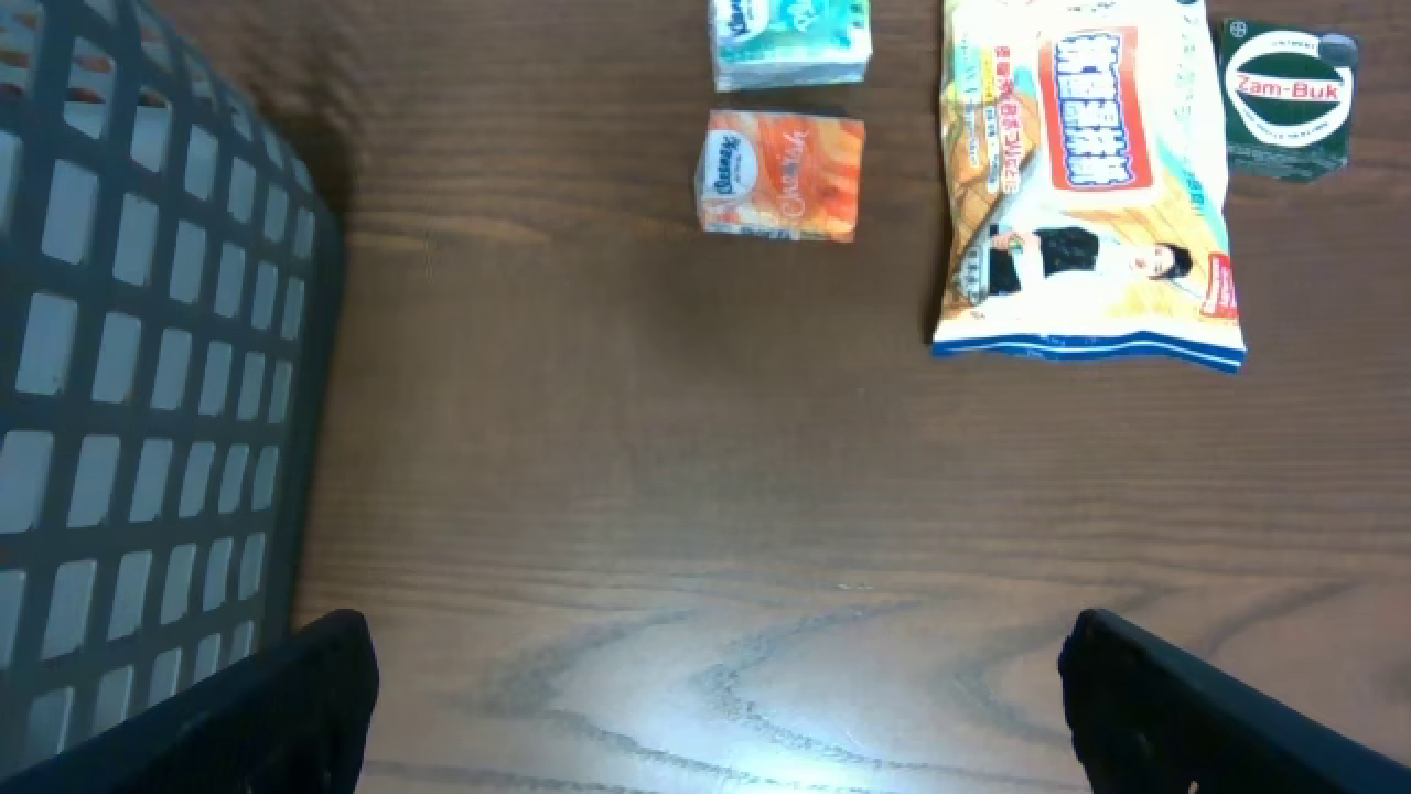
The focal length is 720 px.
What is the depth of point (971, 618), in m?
0.325
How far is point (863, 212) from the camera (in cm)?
34.8
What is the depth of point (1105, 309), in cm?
30.3
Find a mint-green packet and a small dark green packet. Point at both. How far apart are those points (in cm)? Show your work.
Mint-green packet: pixel (785, 43), depth ≈ 32.9 cm
Small dark green packet: pixel (1286, 65), depth ≈ 32.2 cm
Gap across the image ≈ 22.7 cm
Depth gap = 32.9 − 32.2 = 0.7 cm
Distance = √(gap across the image² + depth gap²) = √(22.7² + 0.7²) = 22.7 cm
